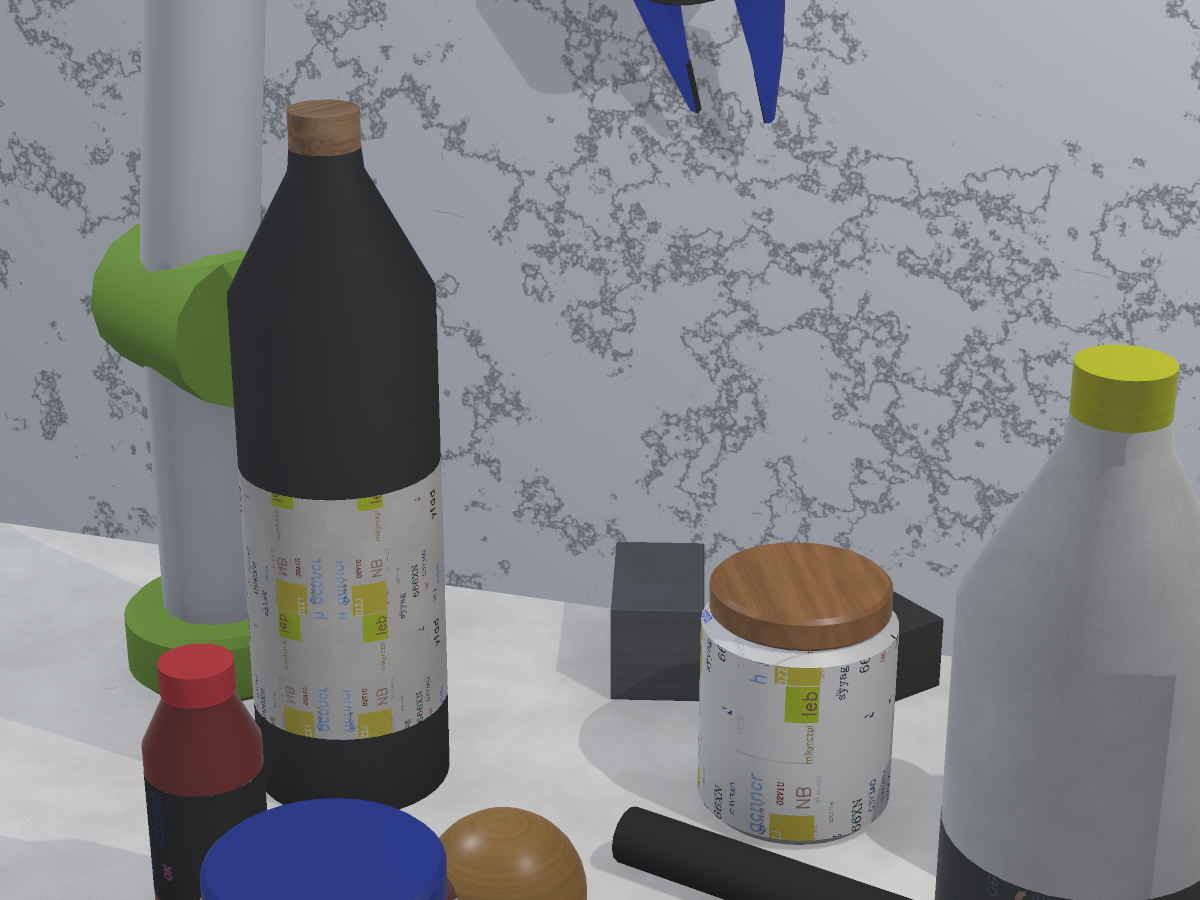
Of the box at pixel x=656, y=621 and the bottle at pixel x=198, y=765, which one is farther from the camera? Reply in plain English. That would be the box.
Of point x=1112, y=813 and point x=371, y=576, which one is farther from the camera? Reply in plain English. That would be point x=371, y=576.
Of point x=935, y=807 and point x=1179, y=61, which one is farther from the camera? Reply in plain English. That would be point x=1179, y=61.
